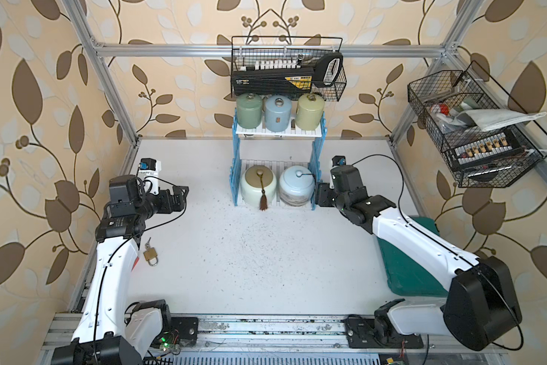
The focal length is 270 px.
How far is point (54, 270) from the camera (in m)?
0.772
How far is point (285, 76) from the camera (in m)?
0.827
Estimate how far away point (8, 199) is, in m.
0.635
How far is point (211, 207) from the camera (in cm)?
101.2
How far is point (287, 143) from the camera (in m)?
1.265
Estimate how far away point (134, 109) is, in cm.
115.1
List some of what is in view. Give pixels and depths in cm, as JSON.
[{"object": "blue tea canister", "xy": [277, 111], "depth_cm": 81.0}, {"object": "cream jar with tassel", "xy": [258, 182], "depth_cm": 92.8}, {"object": "black yellow tool case", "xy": [305, 80], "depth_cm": 83.5}, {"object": "brass padlock", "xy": [150, 254], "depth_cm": 89.3}, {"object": "aluminium frame rail", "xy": [94, 52], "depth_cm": 93.2}]
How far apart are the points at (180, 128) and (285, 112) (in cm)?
58.4
